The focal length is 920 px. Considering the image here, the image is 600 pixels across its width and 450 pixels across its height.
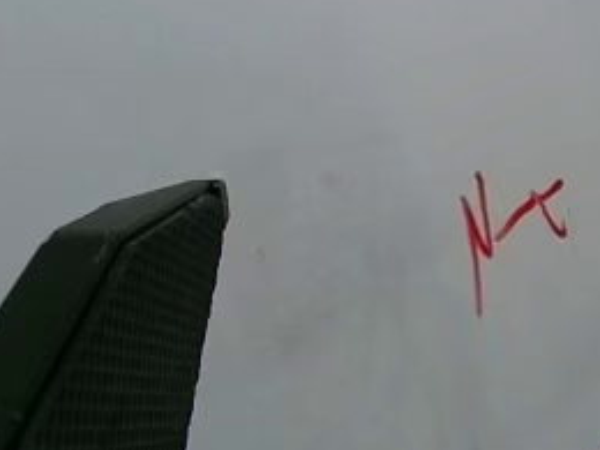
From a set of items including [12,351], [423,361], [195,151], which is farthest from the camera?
[423,361]

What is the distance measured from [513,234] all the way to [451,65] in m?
0.048

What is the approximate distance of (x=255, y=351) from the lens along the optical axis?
7.19 inches

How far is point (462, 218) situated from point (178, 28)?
0.286ft

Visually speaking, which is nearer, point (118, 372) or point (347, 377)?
point (118, 372)

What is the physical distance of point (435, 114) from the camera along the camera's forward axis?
22.9 cm

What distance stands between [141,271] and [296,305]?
111 millimetres

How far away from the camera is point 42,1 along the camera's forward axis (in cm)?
16.8

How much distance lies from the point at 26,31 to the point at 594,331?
174 mm

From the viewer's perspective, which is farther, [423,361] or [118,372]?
[423,361]

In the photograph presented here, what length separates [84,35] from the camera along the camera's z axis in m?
0.172

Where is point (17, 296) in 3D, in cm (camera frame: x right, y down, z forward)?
(-2.2, 0.5, 7.5)

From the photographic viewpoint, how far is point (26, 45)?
0.165 meters

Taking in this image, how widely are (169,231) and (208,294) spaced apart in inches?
0.59

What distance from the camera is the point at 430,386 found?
21.1 cm

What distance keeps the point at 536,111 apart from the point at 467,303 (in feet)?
0.223

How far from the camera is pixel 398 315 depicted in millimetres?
208

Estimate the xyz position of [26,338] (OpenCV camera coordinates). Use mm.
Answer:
(-19, 8, 70)

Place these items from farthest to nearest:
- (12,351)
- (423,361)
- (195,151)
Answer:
(423,361), (195,151), (12,351)

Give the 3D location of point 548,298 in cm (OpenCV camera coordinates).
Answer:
(6.8, 2.0, 24.5)

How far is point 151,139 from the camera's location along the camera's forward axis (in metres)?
0.177

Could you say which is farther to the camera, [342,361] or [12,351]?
[342,361]

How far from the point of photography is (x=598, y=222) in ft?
0.881
